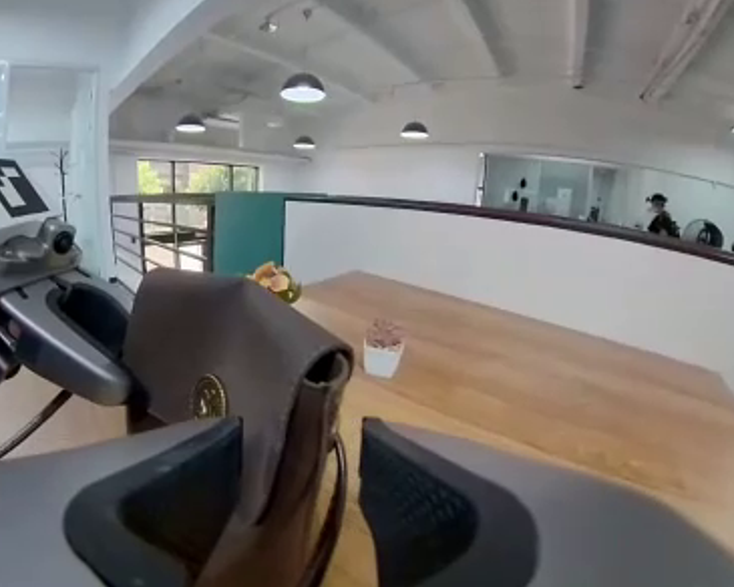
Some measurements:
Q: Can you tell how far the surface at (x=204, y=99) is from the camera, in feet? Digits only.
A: 14.1
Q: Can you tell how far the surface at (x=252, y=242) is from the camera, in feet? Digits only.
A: 4.3
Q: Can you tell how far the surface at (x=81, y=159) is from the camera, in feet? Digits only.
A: 7.9
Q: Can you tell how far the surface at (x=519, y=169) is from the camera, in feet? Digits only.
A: 17.9
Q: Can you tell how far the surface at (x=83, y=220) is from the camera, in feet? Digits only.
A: 8.8
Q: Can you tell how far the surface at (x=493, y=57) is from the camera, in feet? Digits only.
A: 13.8
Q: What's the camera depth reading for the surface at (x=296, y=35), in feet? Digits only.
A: 10.9
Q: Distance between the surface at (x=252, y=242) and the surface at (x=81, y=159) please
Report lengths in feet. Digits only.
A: 10.8
